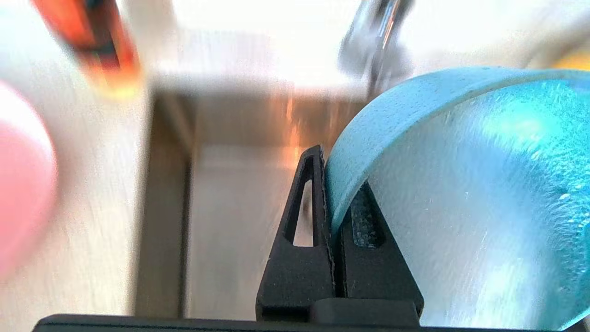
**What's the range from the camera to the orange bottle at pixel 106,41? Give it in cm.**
25 cm.

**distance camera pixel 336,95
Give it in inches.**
15 in.

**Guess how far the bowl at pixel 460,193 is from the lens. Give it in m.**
0.15 m.

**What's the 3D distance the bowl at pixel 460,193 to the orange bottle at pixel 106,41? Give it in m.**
0.29 m.

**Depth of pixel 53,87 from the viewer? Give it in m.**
0.31 m.

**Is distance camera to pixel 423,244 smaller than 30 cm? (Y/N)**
Y.

